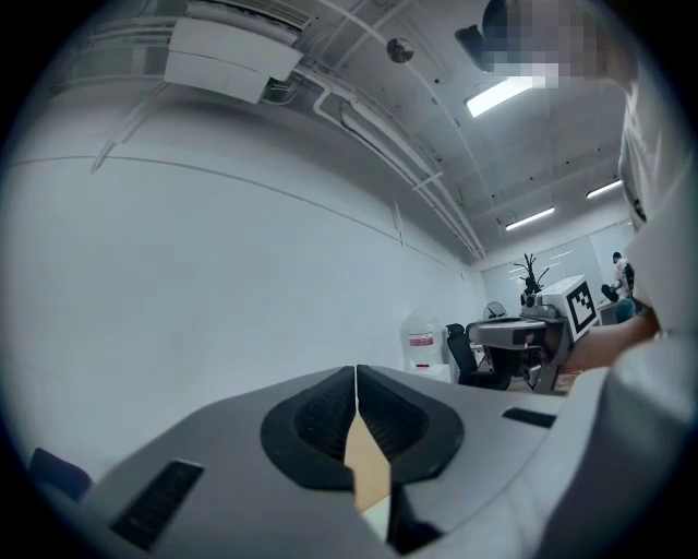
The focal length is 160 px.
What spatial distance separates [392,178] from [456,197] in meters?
1.571

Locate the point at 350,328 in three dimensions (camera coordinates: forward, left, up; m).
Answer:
(1.044, 0.004, -0.301)

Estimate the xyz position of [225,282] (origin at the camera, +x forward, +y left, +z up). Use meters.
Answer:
(0.653, 0.583, -0.002)

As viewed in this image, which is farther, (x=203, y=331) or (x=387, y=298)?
(x=387, y=298)

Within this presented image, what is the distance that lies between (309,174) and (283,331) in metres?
1.211

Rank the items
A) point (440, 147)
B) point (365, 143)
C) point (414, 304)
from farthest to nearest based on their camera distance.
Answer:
point (440, 147), point (414, 304), point (365, 143)

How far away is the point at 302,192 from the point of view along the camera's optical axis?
43.21 inches

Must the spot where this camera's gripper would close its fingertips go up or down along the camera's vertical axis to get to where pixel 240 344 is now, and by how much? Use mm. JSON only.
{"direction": "down", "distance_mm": 226}

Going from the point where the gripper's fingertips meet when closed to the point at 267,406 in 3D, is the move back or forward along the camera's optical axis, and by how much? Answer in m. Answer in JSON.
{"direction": "back", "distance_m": 0.047}

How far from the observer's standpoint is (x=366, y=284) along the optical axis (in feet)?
4.116

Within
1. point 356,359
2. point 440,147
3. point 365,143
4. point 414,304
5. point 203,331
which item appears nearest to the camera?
point 203,331

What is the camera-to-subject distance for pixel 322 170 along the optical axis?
131.1cm

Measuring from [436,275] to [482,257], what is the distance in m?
2.973

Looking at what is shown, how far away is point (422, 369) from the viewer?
1182mm

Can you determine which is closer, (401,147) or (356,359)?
(356,359)

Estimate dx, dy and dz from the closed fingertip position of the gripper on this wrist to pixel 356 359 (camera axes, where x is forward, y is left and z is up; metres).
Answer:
(0.888, -0.023, -0.448)

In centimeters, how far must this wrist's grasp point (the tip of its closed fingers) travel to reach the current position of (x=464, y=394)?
6.7

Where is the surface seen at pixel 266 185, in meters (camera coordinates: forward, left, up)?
(0.920, 0.555, 0.635)

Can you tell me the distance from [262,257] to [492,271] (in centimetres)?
535.8

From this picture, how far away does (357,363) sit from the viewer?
992 millimetres

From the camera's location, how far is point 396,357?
1.243m

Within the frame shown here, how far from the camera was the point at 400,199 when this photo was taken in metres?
2.231

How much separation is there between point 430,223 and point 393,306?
7.309ft

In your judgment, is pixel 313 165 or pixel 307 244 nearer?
pixel 307 244

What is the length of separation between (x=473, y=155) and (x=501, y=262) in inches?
116.69

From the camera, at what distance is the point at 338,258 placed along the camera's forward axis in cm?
114.2

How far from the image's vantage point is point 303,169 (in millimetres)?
1167
